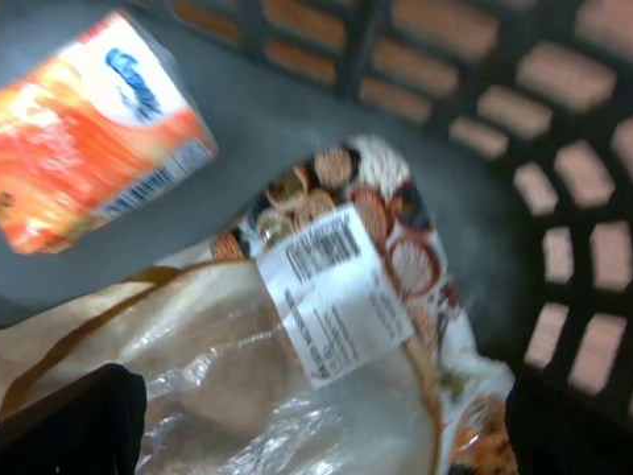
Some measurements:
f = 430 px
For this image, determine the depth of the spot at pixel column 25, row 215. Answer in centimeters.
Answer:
14.4
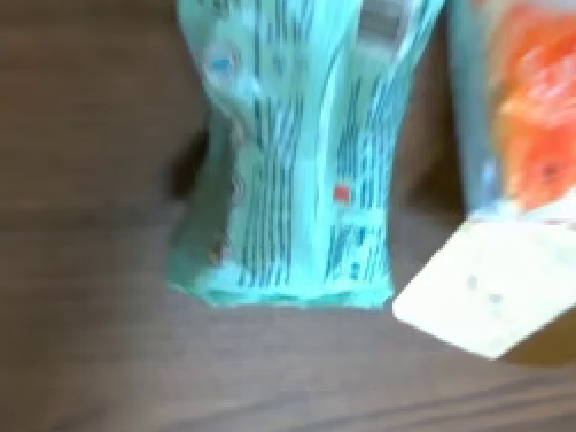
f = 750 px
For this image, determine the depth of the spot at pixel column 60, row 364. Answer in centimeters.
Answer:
28.9
